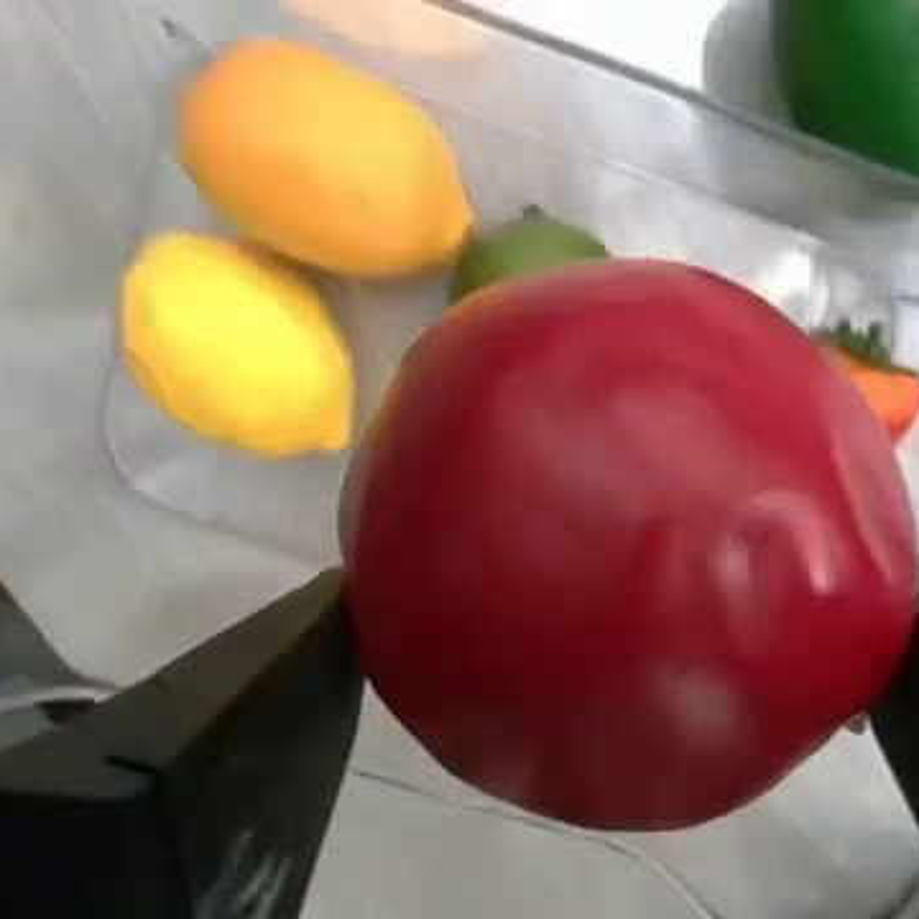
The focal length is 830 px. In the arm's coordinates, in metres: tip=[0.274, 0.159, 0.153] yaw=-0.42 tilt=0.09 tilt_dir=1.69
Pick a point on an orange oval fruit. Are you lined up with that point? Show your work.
Orange oval fruit: pixel (320, 156)
Where the gripper would land: (609, 607)
Offset right in the image ≈ -0.064 m
Offset up in the image ≈ 0.065 m
Image right, in the arm's axes = (cos(yaw), sin(yaw)) = (cos(-0.42), sin(-0.42)) = (0.913, -0.408)
Image up, in the arm's axes = (-sin(yaw), cos(yaw)) = (0.408, 0.913)
Move = offset right · image right + offset up · image up = -0.064 · (0.913, -0.408) + 0.065 · (0.408, 0.913) = (-0.032, 0.085) m
Goal = tip + move = (0.274, 0.159) + (-0.032, 0.085) = (0.242, 0.244) m
Length of the move = √((-0.032)² + 0.085²) = 0.091 m
Lined up (within 0.02 m)? 0.091 ≥ 0.02, so no
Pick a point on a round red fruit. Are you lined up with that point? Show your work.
Round red fruit: pixel (631, 534)
Where the gripper would land: (609, 607)
Offset right in the image ≈ 0.000 m
Offset up in the image ≈ 0.022 m
Image right, in the arm's axes = (cos(yaw), sin(yaw)) = (cos(-0.42), sin(-0.42)) = (0.913, -0.408)
Image up, in the arm's axes = (-sin(yaw), cos(yaw)) = (0.408, 0.913)
Move = offset right · image right + offset up · image up = 0.000 · (0.913, -0.408) + 0.022 · (0.408, 0.913) = (0.009, 0.020) m
Goal = tip + move = (0.274, 0.159) + (0.009, 0.020) = (0.283, 0.179) m
Length of the move = √(0.009² + 0.020²) = 0.022 m
Lined up (within 0.02 m)? 0.022 ≥ 0.02, so no
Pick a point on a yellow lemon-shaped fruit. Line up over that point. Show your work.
Yellow lemon-shaped fruit: pixel (238, 343)
Where the gripper would land: (609, 607)
Offset right in the image ≈ -0.089 m
Offset up in the image ≈ 0.021 m
Image right, in the arm's axes = (cos(yaw), sin(yaw)) = (cos(-0.42), sin(-0.42)) = (0.913, -0.408)
Image up, in the arm's axes = (-sin(yaw), cos(yaw)) = (0.408, 0.913)
Move = offset right · image right + offset up · image up = -0.089 · (0.913, -0.408) + 0.021 · (0.408, 0.913) = (-0.073, 0.055) m
Goal = tip + move = (0.274, 0.159) + (-0.073, 0.055) = (0.201, 0.214) m
Length of the move = √((-0.073)² + 0.055²) = 0.091 m
Already lined up (within 0.02 m)? 0.091 ≥ 0.02, so no
